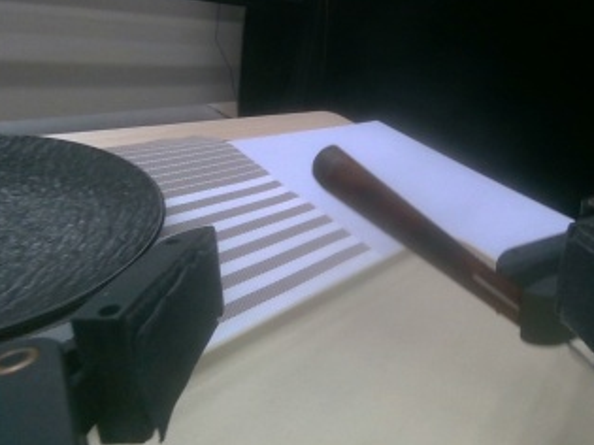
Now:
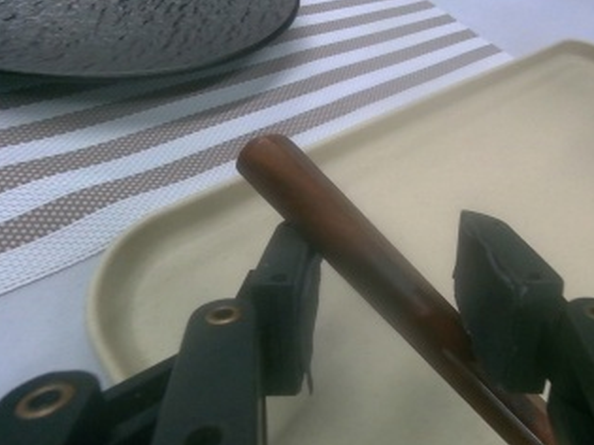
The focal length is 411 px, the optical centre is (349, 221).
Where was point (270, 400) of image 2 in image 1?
out of view
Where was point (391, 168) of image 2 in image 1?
[206, 405]
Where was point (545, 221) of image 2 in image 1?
out of view
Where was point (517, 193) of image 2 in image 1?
[337, 419]
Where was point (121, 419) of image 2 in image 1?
on the gripper
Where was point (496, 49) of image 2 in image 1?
[366, 247]
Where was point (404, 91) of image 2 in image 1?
[254, 307]
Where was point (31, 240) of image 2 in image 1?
out of view
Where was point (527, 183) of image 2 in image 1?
[351, 405]
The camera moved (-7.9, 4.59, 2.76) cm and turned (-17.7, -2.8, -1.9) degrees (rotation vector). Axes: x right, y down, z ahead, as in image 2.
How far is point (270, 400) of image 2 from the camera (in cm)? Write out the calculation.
Same point in image 1: out of view, so can't triangulate
Estimated depth ~ 11.4 cm
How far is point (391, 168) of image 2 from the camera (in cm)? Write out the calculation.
Same point in image 1: (206, 405)
Lens distortion: small
Without the rotation = (206, 405) rotated by (17.7, 2.8, 1.9) degrees = (235, 262)
Parallax in x = 235 - 391 = -156 px
Pixels from centre = 235 - 349 = -114 px
Depth = (focal length * move right - pixels from centre * move ahead) / parallax = (411 * (-7.9) - (-114) * 2.76) / (-156) = (-3246.9 - (-314.64)) / (-156) = -2932.26 / (-156) = 18.8 cm
